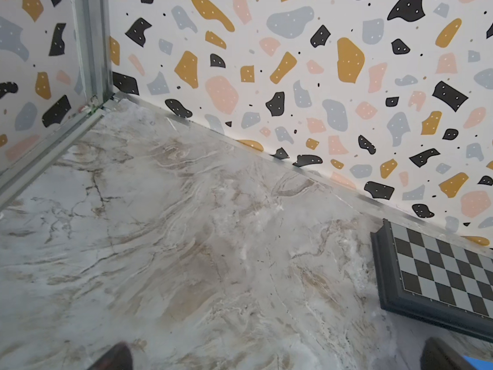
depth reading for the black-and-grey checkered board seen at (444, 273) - 42.9 cm
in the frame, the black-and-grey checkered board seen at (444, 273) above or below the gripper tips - above
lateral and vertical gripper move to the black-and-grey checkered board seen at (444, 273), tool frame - 25.2 cm right, then 20.4 cm down
